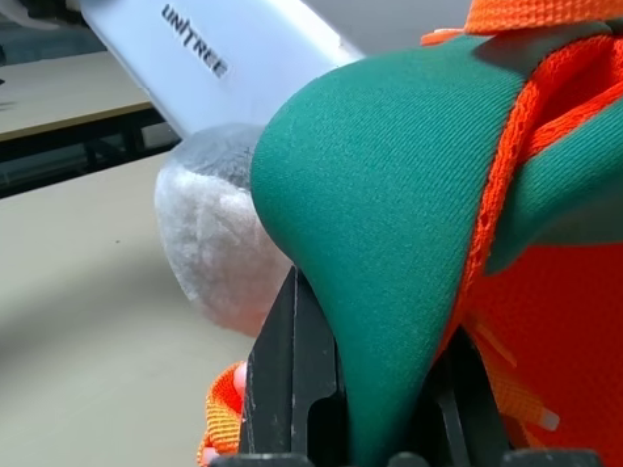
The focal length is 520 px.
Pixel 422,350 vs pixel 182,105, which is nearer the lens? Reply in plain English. It's pixel 422,350.
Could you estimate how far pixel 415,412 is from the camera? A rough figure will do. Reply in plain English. Depth: 82 millimetres.
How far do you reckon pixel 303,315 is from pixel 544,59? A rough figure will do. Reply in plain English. About 62 millimetres.
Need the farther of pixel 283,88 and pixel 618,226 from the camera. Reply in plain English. Farther: pixel 283,88
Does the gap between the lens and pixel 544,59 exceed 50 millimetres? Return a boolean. true
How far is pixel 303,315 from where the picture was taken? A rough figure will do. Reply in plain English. Around 96 millimetres.
